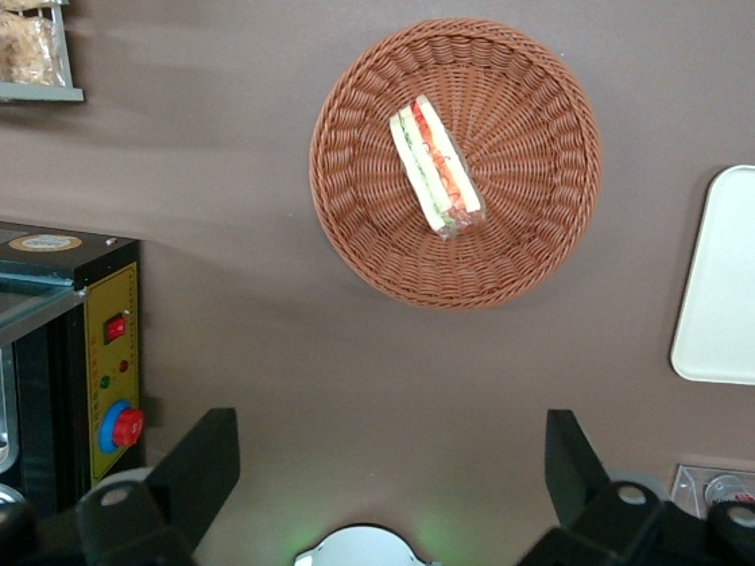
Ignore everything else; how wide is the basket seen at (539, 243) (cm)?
29.1cm
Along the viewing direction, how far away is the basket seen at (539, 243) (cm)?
56.9cm
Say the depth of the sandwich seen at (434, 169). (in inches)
19.0in
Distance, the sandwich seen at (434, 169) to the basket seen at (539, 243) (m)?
0.159m
